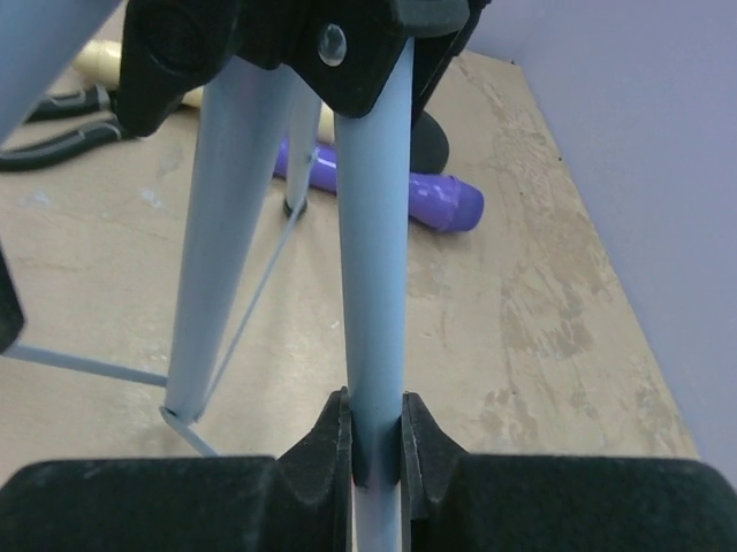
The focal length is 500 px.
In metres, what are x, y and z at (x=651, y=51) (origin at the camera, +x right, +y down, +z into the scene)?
(0.297, -0.237, 0.513)

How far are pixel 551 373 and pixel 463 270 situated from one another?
114mm

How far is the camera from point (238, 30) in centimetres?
8.0

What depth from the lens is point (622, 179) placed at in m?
0.53

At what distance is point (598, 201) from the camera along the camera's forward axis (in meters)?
0.56

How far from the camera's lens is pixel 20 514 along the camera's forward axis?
1.25 inches

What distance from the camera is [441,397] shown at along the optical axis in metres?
0.36

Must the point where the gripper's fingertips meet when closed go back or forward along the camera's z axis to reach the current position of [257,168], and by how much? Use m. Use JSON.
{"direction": "back", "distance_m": 0.023}

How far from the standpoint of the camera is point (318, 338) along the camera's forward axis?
0.35 metres

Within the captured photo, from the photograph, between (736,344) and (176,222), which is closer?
(176,222)

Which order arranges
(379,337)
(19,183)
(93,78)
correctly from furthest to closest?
1. (93,78)
2. (19,183)
3. (379,337)

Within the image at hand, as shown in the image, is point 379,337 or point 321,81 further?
point 379,337

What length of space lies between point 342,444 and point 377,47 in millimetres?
71

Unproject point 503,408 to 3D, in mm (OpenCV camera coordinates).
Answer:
(104, 102, 378)

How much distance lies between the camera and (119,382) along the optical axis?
0.29 metres

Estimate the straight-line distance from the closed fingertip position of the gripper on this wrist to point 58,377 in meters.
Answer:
0.22

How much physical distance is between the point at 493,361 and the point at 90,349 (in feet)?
0.93

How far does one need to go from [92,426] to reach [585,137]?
56.8 centimetres

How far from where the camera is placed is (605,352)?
1.481ft

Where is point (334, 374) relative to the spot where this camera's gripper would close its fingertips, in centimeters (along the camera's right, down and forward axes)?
(-2.6, 3.0, 19.7)

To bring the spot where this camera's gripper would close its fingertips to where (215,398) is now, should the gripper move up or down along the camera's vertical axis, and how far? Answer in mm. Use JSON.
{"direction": "down", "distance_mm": 37}

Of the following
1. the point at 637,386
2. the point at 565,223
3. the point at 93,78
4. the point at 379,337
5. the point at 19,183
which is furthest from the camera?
the point at 565,223

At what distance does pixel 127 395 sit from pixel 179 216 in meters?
0.14

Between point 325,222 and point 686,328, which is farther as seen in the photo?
point 686,328

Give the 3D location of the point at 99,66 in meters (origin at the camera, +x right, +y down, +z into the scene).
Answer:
(-0.215, -0.168, 0.406)

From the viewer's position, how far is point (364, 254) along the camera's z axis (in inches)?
3.96
